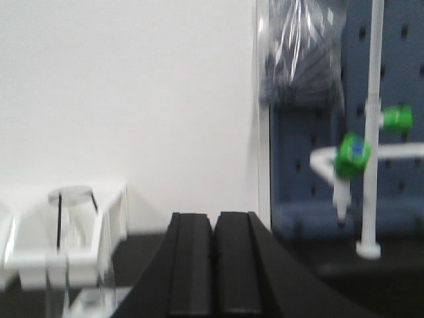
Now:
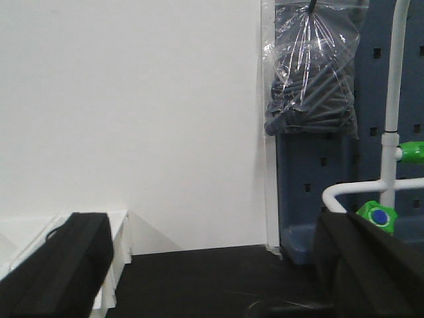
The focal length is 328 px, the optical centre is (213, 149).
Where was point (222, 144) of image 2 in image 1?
[217, 121]
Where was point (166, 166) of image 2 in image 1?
[164, 141]
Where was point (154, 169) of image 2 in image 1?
[152, 144]
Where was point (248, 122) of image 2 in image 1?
[242, 100]
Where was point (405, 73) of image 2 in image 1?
[388, 55]
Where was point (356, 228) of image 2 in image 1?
on the gripper
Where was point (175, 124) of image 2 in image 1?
[173, 100]
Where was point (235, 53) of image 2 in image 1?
[231, 35]
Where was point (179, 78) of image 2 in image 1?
[179, 57]
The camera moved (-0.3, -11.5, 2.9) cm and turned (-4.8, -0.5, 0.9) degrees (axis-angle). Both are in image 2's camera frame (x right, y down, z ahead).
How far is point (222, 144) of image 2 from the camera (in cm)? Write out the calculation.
In image 1: (217, 121)
Lens distortion: small
Without the rotation = (217, 121) rotated by (4.8, 0.5, -0.9) degrees = (219, 93)
Disparity in y = 93 - 144 = -51 px
Pixels from centre = 93 - 149 = -56 px
Depth = (focal length · move down - pixels from centre · move ahead) / disparity = (328 · (-11.5) - (-56) · 2.9) / (-51) = (-3772 - (-162.4)) / (-51) = -3609.6 / (-51) = 70.8 cm
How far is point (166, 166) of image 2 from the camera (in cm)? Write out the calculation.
In image 1: (164, 141)
Lens distortion: small
Without the rotation = (164, 141) rotated by (4.8, 0.5, -0.9) degrees = (166, 114)
Disparity in y = 114 - 166 = -52 px
Pixels from centre = 114 - 149 = -35 px
Depth = (focal length · move down - pixels from centre · move ahead) / disparity = (328 · (-11.5) - (-35) · 2.9) / (-52) = (-3772 - (-101.5)) / (-52) = -3670.5 / (-52) = 70.6 cm
